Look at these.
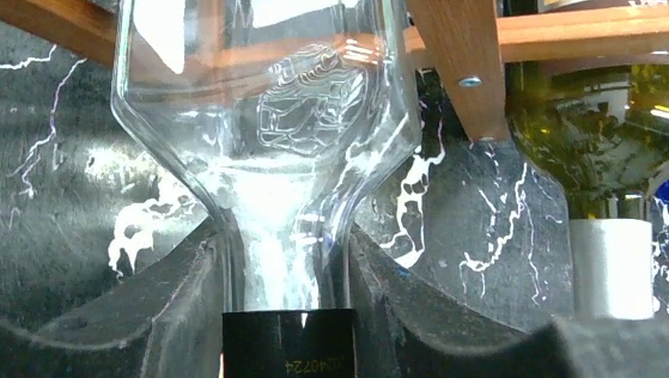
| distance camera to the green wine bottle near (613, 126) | 201 millimeters. |
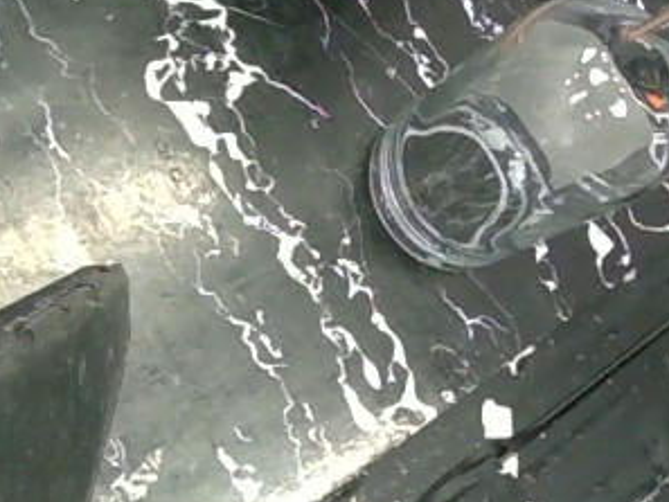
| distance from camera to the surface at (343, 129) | 499 millimeters. |
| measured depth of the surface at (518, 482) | 494 millimeters. |
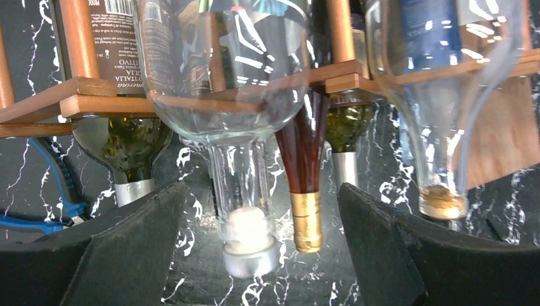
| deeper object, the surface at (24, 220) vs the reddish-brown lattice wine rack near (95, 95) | The surface at (24, 220). |
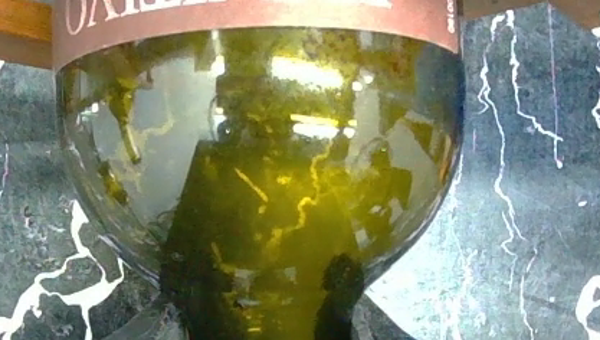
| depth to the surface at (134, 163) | 97 millimeters. |
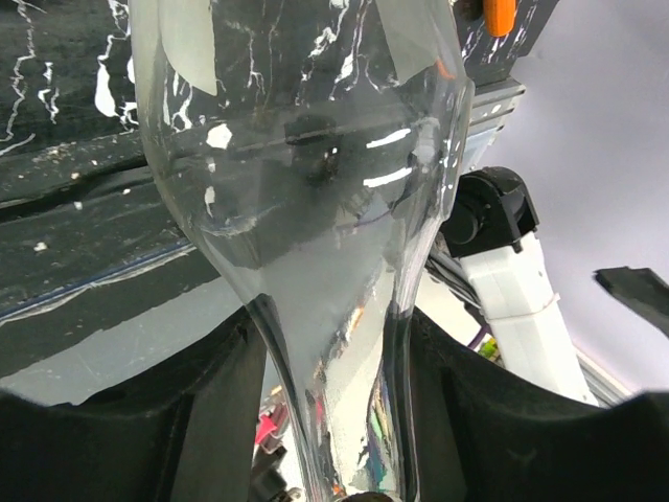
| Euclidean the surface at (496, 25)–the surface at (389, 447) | 411 millimeters. |
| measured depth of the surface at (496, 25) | 406 millimeters. |
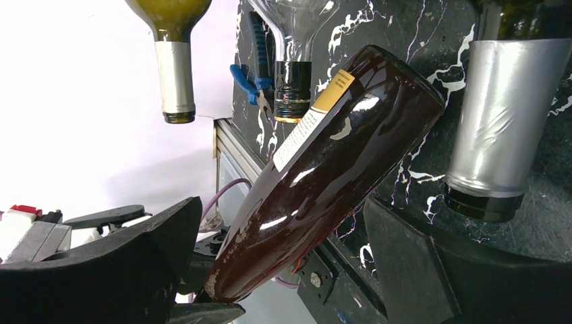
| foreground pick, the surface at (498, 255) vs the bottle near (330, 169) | The surface at (498, 255). |
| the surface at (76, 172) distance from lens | 531 millimeters. |
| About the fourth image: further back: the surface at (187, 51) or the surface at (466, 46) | The surface at (466, 46). |
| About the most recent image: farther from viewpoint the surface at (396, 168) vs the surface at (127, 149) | The surface at (127, 149). |
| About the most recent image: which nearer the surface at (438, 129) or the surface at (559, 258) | The surface at (559, 258). |
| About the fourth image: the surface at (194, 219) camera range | 97 millimeters. |
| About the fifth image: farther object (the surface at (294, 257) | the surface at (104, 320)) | The surface at (104, 320). |
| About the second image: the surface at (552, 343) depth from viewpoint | 521 millimeters. |
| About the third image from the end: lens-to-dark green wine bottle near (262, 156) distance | 93 millimeters. |
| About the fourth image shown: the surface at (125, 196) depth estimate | 100 millimeters. |
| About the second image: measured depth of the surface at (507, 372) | 506 millimeters. |
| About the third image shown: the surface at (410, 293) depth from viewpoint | 76 millimeters. |
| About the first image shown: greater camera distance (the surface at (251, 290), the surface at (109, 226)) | The surface at (109, 226). |
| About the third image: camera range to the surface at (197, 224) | 382 millimeters. |
